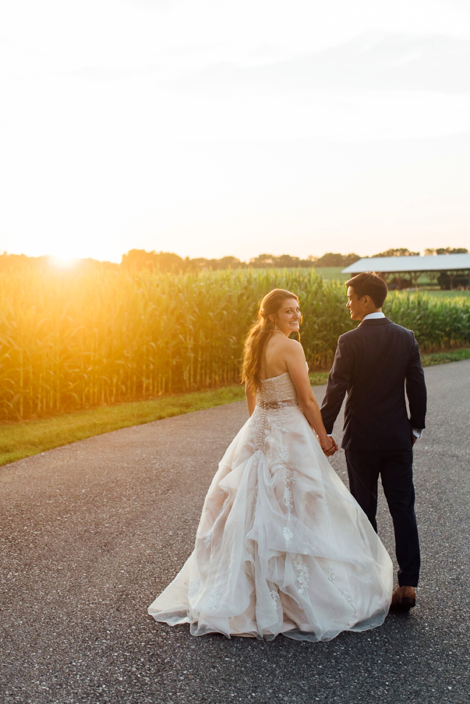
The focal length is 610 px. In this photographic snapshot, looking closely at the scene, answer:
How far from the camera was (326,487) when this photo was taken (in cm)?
353

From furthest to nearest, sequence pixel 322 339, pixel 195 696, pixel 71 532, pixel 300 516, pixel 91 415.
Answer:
pixel 322 339 → pixel 91 415 → pixel 71 532 → pixel 300 516 → pixel 195 696

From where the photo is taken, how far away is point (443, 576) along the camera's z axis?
13.1ft

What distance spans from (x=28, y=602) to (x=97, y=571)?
52 centimetres

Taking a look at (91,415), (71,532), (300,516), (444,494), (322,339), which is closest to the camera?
(300,516)

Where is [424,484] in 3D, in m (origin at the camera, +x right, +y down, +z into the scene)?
(1.91, 1.34, 6.13)

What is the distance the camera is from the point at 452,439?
829cm

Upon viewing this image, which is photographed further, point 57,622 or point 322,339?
point 322,339

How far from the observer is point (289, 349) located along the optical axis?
3.60 m

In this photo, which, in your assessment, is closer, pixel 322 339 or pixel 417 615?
pixel 417 615

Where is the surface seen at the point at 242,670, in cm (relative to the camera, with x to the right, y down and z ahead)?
(4, 153, 292)

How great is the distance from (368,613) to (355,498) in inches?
26.8

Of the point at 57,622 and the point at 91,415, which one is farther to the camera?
the point at 91,415

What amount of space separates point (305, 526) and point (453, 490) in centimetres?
308

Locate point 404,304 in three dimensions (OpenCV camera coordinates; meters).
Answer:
(6.15, -1.75, 22.14)

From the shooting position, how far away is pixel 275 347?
3.63 meters

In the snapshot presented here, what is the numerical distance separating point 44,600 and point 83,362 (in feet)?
24.3

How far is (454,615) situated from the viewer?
348cm

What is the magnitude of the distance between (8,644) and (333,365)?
233cm

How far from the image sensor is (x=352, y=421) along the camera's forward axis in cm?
371

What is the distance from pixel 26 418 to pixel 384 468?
25.0 feet

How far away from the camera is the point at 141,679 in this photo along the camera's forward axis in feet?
9.36

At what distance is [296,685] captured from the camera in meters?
2.79
